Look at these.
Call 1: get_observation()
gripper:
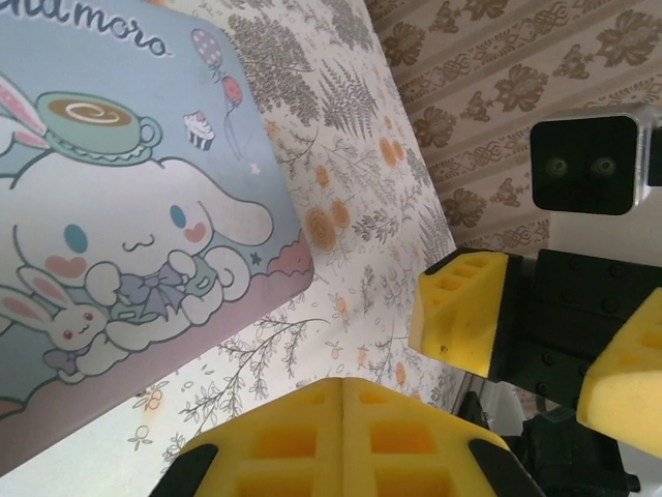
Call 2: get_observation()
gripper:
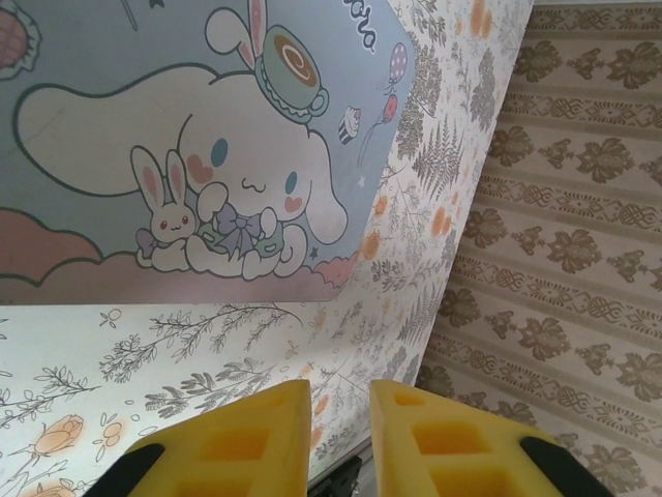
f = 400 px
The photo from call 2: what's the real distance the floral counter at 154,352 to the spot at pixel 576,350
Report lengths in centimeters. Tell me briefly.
Best guess: 60.2 cm.
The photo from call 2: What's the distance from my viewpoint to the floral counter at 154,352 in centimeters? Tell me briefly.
Looks like 20.9 cm.
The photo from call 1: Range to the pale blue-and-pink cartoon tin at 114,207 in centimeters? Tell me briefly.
Depth: 12.0 cm.
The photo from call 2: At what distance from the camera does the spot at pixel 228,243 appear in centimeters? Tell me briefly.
12.8 cm or so.
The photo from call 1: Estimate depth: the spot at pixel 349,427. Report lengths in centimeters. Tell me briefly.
Estimated at 6.9 cm.
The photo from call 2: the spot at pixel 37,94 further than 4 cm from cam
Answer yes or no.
Yes
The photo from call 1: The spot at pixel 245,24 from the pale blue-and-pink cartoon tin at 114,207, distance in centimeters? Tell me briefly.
About 27.7 cm.
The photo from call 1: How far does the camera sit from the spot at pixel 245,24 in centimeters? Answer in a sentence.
I'd say 33.5 cm.
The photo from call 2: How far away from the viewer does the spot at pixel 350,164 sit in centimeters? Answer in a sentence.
It's roughly 17.3 cm from the lens.
